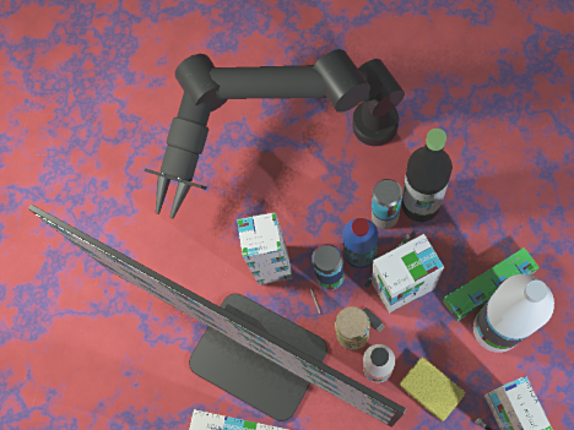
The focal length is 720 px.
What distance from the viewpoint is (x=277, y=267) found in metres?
1.284

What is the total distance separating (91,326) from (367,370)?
1.775ft

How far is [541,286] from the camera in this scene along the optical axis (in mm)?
1012

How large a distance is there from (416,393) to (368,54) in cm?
70.4

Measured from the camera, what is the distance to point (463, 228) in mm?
1371

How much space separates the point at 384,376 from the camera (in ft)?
3.977

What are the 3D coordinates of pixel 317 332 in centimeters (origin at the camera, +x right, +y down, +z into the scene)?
(5.6, 21.9, 133.3)

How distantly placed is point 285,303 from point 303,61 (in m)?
0.515

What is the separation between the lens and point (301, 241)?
1.394 m

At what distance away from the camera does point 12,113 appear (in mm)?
1548

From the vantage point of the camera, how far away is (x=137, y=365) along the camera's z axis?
1.346 m

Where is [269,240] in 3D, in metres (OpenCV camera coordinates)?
(-0.029, 0.043, 1.194)

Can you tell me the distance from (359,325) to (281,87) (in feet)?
1.381

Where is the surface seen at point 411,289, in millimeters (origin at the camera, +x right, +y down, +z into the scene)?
(214, 128, 1226)

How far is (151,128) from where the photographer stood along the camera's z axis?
1506 millimetres

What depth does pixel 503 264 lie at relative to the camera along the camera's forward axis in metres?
1.301
